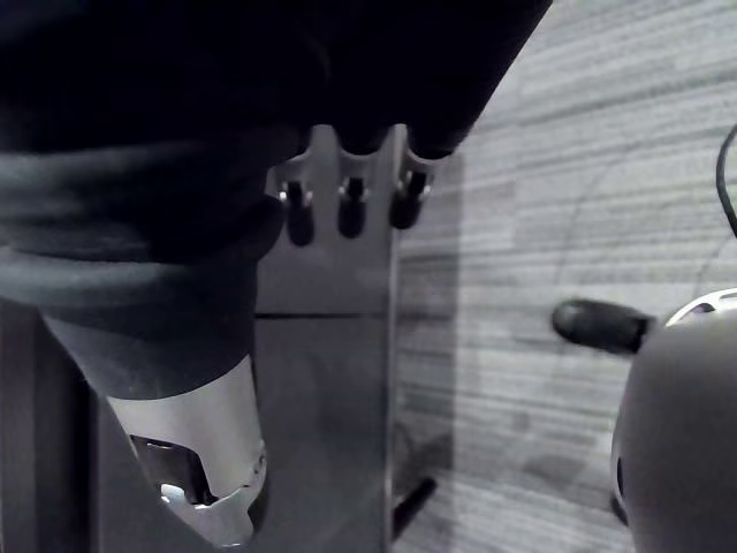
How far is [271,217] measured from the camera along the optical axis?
65 mm

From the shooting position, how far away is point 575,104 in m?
0.509

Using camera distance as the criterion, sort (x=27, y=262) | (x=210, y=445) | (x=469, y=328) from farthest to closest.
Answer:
(x=469, y=328), (x=210, y=445), (x=27, y=262)

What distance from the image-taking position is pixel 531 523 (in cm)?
52.1

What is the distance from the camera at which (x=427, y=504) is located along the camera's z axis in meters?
0.610

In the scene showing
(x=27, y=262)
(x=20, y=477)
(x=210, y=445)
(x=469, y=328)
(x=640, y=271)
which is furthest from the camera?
(x=469, y=328)

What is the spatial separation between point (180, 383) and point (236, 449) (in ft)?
0.078

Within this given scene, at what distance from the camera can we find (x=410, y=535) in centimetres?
62.6

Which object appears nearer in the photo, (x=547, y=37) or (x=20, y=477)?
(x=20, y=477)

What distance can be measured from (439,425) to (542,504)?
0.180 m

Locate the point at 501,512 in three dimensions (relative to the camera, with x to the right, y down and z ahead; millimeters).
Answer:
(223, 349, 543)

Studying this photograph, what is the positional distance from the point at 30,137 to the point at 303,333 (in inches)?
10.95

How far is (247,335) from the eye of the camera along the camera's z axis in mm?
70

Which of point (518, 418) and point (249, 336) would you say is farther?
point (518, 418)

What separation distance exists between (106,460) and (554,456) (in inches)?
21.69

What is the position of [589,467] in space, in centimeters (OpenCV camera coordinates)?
(32.1, 24.9, 48.4)

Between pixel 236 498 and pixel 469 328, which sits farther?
pixel 469 328

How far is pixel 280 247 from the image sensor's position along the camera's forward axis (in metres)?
0.286

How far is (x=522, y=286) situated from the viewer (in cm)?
53.5

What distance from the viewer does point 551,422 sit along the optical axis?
51.0cm

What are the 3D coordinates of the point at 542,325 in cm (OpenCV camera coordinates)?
(27.4, 5.4, 51.9)

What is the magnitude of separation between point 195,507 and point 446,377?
56.1cm
